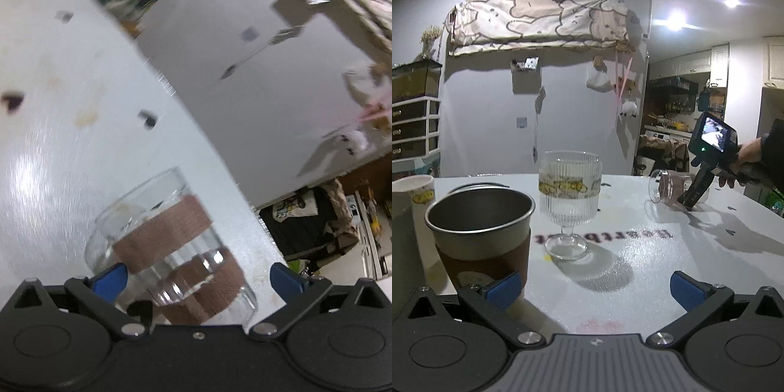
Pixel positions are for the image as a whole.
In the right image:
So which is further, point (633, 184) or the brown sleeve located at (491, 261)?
point (633, 184)
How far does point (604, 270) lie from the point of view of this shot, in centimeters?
25.8
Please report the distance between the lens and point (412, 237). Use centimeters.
12.6
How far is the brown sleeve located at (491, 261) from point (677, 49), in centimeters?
301.6
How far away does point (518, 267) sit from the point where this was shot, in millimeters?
155
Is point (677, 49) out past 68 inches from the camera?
Yes
